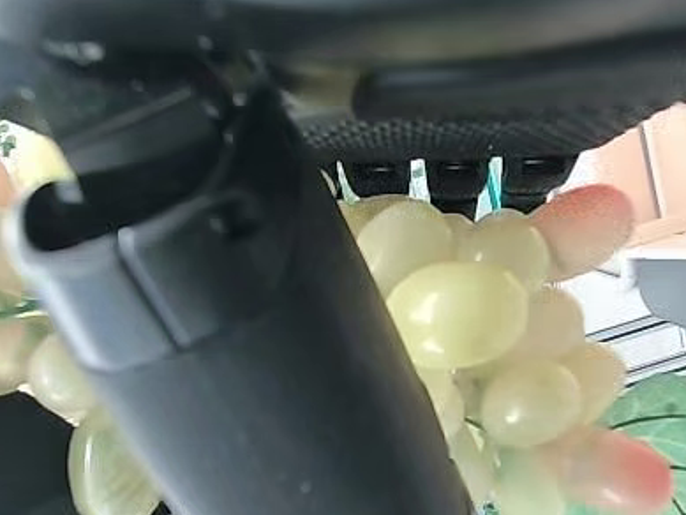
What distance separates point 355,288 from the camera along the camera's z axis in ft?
0.22

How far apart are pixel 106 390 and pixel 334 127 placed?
0.144 feet

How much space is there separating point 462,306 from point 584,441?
1.68 inches

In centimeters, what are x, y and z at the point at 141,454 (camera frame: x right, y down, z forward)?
(-2.6, 2.5, 6.8)

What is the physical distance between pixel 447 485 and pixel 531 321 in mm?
44

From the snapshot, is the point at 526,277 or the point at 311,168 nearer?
the point at 311,168

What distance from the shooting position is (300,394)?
62mm

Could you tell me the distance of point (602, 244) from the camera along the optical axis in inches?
4.52

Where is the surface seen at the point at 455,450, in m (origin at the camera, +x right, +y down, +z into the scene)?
(0.024, 0.041, 0.106)

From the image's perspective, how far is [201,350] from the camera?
0.06 metres

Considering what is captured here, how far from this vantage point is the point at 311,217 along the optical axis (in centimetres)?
6.3

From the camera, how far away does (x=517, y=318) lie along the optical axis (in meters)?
0.10

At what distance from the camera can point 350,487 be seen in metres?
0.07

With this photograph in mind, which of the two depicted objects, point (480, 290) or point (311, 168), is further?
point (480, 290)

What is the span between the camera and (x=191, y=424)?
0.06 meters

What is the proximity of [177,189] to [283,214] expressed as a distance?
1.1 centimetres

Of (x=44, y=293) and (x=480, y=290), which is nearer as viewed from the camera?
(x=44, y=293)

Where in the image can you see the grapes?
(477,330)
